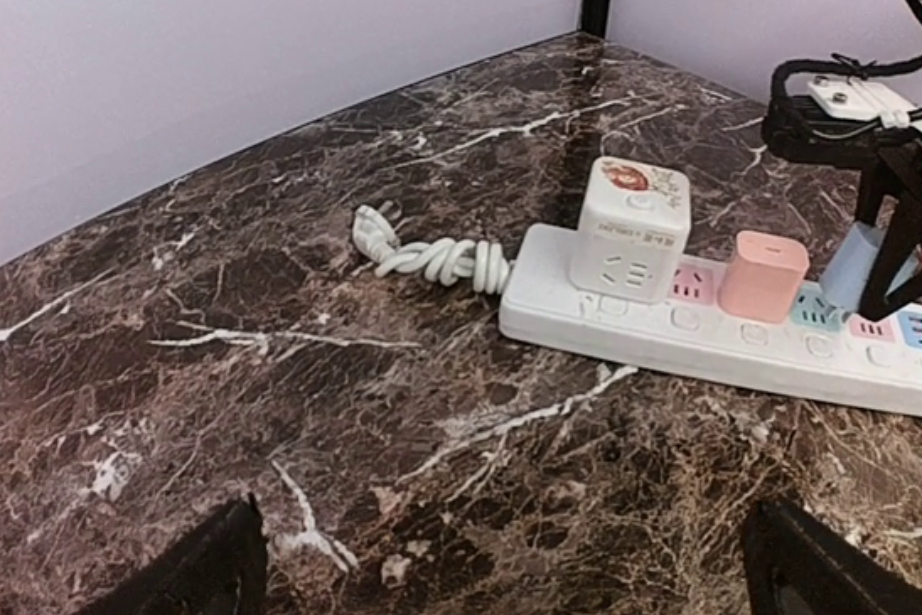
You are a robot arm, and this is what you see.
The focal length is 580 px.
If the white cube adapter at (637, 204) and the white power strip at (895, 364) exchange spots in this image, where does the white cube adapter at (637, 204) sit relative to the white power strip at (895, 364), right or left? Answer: Right
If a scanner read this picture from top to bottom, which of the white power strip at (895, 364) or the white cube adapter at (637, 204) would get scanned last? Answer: The white power strip
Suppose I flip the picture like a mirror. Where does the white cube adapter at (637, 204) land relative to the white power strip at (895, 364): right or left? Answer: Right
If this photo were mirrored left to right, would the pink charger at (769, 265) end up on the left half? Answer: Yes
